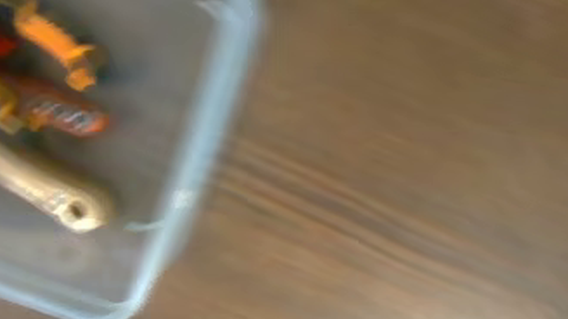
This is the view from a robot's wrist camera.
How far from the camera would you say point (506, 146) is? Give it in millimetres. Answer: Measured from the camera, point (506, 146) is 328 millimetres away.
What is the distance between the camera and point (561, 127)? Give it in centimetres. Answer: Point (561, 127) has a depth from the camera of 32.3 centimetres.
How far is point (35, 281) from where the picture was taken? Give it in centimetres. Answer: In this image, the depth of point (35, 281) is roughly 37.1 centimetres.
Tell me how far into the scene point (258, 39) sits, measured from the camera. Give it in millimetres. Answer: The camera is separated from point (258, 39) by 346 millimetres.
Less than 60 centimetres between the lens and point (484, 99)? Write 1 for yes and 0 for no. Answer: 1
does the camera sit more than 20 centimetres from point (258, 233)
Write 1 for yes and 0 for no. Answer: 1
